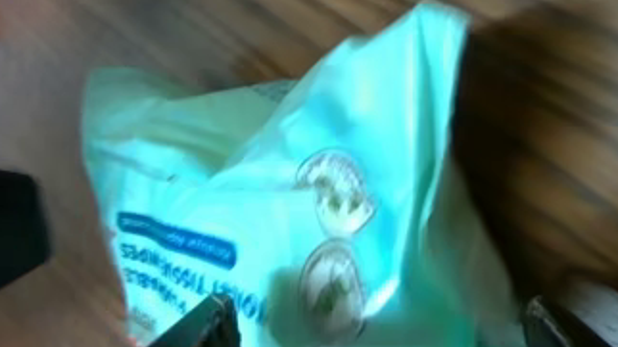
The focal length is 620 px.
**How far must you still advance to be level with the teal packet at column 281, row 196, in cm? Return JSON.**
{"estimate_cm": 1.4}

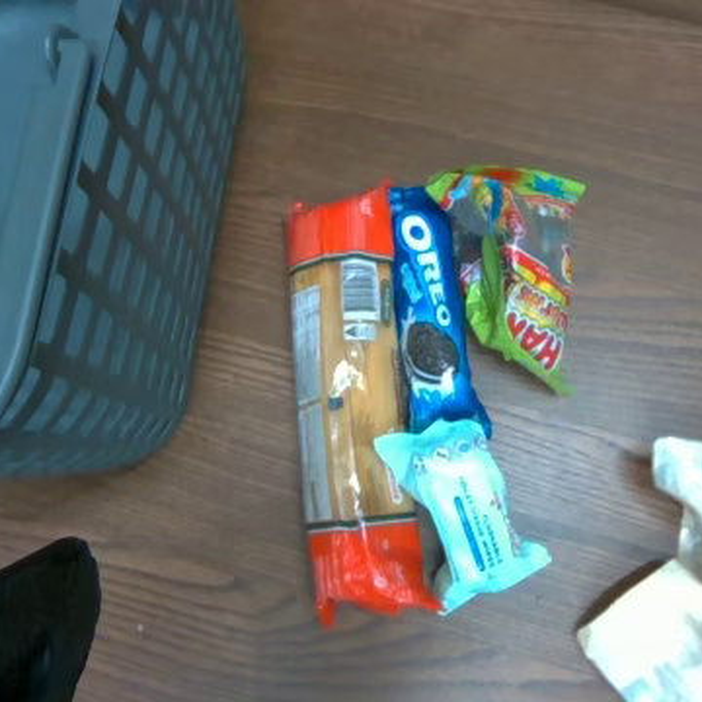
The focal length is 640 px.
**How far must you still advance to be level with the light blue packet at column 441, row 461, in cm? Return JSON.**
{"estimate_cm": 26.3}

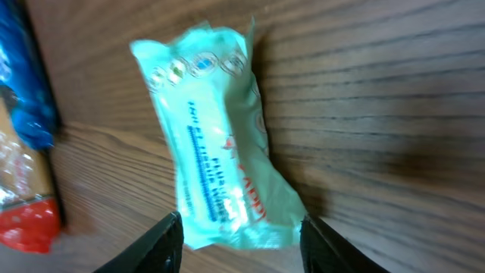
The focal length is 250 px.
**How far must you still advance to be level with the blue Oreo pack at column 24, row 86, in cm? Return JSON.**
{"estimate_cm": 18.6}

